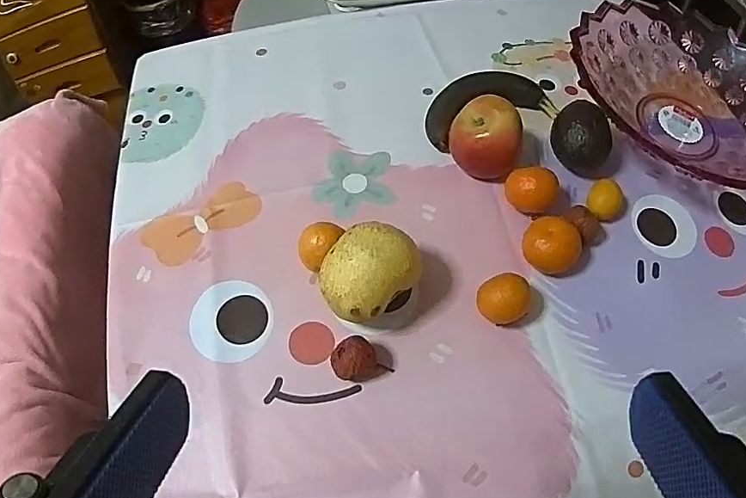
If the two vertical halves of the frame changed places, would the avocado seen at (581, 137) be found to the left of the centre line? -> yes
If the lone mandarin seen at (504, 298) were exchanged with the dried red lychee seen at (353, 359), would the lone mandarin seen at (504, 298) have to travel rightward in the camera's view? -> no
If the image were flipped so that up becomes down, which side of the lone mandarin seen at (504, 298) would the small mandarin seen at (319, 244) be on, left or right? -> left
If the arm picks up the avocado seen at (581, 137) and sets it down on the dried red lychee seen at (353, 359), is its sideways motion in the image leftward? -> yes
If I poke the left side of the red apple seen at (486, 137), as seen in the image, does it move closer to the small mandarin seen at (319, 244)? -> no
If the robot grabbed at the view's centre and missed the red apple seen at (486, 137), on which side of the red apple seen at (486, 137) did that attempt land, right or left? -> left
